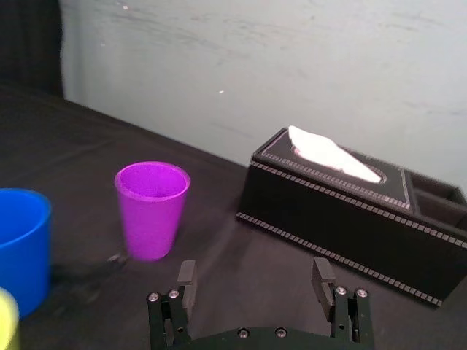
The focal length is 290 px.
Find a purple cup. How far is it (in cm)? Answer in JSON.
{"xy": [152, 207], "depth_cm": 23.8}
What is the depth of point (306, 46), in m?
0.619
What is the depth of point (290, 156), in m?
0.334
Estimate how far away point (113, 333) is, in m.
0.216
